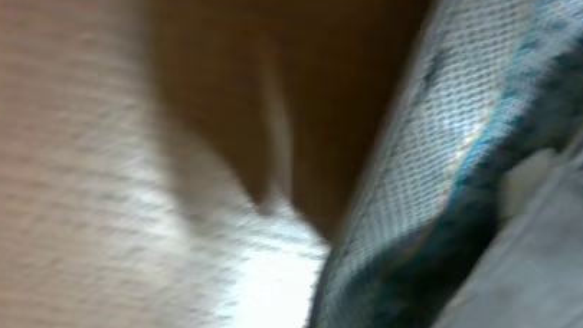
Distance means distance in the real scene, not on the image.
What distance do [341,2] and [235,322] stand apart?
0.286ft

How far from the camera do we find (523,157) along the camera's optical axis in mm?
110

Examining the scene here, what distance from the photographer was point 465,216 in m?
0.115

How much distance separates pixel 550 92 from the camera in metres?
0.104

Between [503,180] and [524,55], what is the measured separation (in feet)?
0.095

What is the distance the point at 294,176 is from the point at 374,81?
29 mm

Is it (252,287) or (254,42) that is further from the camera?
(252,287)

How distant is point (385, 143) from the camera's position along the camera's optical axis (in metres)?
0.108

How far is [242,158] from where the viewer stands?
0.364 ft

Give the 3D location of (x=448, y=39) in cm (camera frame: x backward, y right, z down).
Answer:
(-9.8, 3.2, -2.5)

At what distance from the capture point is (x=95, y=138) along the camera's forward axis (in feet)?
0.353

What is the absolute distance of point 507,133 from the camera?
107mm

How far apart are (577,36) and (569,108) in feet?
0.051

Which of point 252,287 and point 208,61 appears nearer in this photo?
point 208,61

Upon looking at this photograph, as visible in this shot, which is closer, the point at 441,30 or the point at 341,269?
the point at 441,30

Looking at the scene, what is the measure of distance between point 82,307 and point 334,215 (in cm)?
7.3

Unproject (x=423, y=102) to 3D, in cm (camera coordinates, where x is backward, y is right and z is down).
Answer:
(-10.4, 2.9, -1.3)

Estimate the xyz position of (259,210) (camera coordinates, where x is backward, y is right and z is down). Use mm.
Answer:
(-116, -8, 12)

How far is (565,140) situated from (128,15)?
3.94 inches

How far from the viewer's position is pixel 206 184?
113 mm

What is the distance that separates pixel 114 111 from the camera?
106 mm
